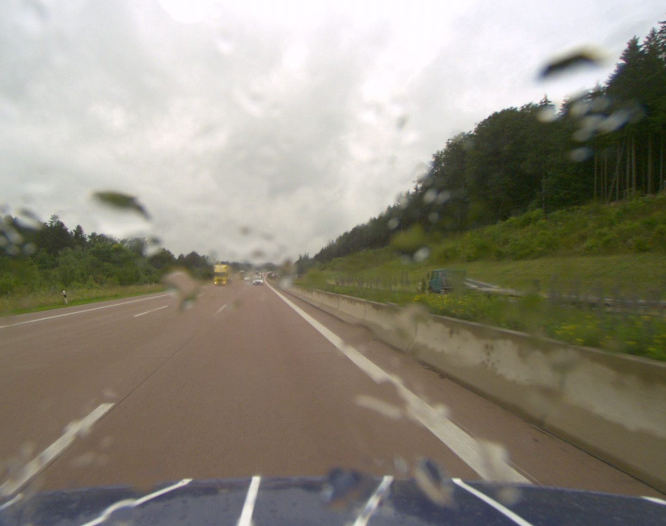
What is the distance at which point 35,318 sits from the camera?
608 inches

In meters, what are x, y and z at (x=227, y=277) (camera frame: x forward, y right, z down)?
(71.93, -20.76, 2.75)

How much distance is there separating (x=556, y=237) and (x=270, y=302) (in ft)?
134

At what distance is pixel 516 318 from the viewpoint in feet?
24.5

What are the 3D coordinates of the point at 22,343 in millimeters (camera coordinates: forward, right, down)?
(9395, -8743, 2235)

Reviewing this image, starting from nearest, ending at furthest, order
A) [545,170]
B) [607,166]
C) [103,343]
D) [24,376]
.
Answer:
[24,376], [103,343], [607,166], [545,170]

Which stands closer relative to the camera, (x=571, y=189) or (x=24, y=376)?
(x=24, y=376)

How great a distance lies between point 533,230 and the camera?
65336 millimetres

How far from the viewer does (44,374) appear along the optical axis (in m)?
6.20

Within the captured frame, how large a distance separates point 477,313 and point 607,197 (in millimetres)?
71083

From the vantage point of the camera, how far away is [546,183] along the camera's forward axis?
85.0 metres

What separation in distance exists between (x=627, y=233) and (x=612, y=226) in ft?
18.5

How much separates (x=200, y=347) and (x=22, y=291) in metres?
42.4

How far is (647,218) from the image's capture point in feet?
152

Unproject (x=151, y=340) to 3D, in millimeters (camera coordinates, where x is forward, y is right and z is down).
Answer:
(9813, -5002, 2116)

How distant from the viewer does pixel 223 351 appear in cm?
847

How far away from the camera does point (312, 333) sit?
36.4 ft

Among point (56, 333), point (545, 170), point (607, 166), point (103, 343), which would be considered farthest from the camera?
point (545, 170)

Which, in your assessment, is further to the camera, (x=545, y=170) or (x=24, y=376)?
(x=545, y=170)

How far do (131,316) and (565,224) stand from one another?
5714cm

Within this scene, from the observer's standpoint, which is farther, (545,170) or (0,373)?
(545,170)

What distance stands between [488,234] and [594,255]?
116 feet

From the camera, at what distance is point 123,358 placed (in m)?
7.68
